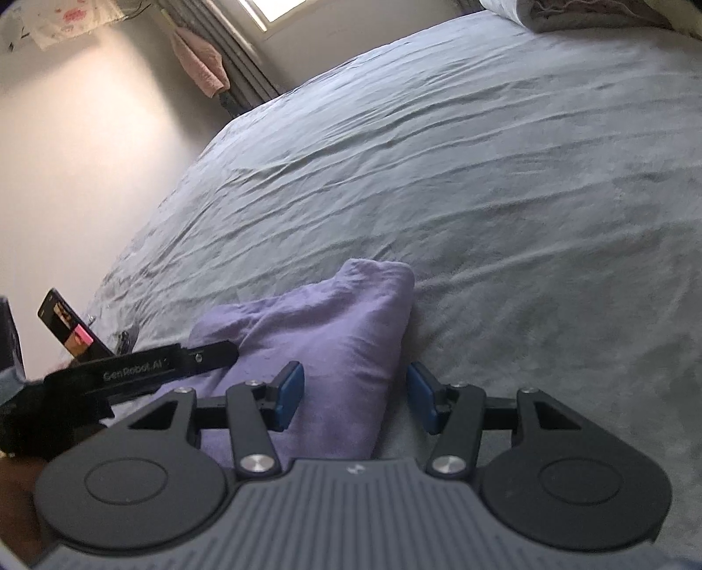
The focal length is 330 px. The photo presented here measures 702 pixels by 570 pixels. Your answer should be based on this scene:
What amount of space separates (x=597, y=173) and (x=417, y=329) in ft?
0.526

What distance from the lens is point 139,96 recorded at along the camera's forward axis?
1.524 metres

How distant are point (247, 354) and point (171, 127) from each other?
7.478 ft

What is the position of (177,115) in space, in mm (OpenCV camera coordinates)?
(-1230, -1227, 1798)

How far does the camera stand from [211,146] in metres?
1.261

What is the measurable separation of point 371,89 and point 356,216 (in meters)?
0.435

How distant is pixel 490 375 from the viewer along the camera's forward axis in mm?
125

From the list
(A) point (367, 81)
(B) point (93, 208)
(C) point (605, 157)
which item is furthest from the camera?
(B) point (93, 208)

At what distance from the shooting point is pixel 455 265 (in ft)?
0.583

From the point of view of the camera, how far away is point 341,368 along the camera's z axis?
5.81 inches

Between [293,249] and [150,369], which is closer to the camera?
[150,369]

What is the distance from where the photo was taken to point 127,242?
1.463 meters

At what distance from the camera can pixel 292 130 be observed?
0.623 m

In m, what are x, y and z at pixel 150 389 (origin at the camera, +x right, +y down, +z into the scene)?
(-0.104, 0.051, 0.139)

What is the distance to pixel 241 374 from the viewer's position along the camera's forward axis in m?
0.155

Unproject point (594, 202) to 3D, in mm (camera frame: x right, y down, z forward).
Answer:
(142, -52, 149)

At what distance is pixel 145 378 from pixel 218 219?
390 mm

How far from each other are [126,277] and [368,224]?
0.660m

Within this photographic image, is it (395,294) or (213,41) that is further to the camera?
(213,41)

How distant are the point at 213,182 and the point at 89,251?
1150 mm

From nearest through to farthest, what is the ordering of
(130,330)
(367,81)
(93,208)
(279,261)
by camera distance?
(279,261) < (130,330) < (367,81) < (93,208)

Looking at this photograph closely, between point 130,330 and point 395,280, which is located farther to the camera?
point 130,330

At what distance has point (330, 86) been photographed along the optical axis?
2.711 ft
